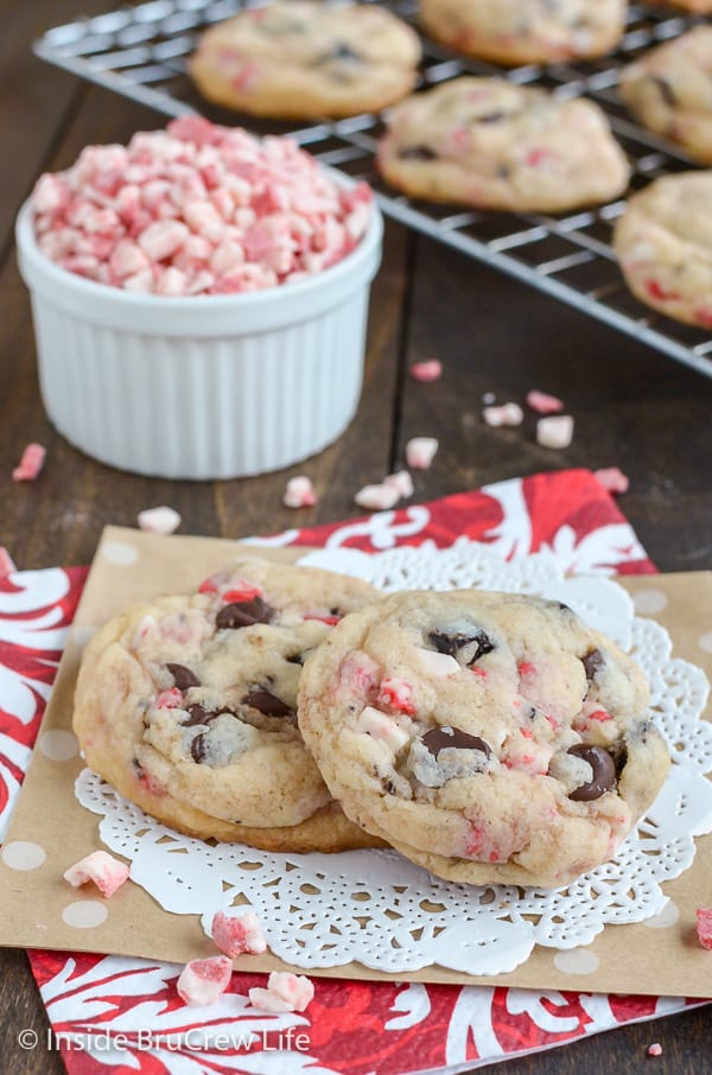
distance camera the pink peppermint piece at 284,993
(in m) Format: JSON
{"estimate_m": 0.347}
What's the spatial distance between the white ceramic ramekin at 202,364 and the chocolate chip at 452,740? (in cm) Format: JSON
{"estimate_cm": 14.5}
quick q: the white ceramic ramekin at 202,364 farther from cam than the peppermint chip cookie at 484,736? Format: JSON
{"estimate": true}
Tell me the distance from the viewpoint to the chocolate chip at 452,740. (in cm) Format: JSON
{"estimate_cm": 36.1}
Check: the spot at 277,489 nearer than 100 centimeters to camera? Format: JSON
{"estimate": true}
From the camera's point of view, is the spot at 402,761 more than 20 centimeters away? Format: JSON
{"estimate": true}
